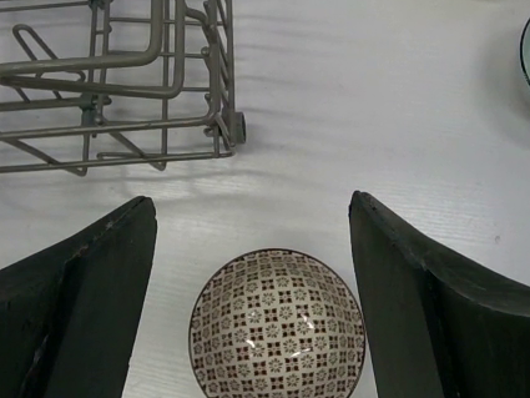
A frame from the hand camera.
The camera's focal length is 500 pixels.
**Question:** From the fingertips, how far forward (along the gripper axis) is the brown-patterned bowl near column 277, row 338? Round it. Reply in plain English.
**Answer:** Something like 4 cm.

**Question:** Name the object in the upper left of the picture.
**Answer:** A grey wire rack

**Question:** how far sideways is the brown-patterned bowl near column 277, row 338 from the tool tip
Round it. Reply in plain English.
**Answer:** 1 cm right or so.

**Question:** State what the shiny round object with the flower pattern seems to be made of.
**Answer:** Glazed ceramic, it seems

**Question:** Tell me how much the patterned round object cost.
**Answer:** Can't tell from the photo

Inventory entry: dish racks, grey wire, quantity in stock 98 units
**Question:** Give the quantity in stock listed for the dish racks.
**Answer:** The entry lists 98 units in stock.

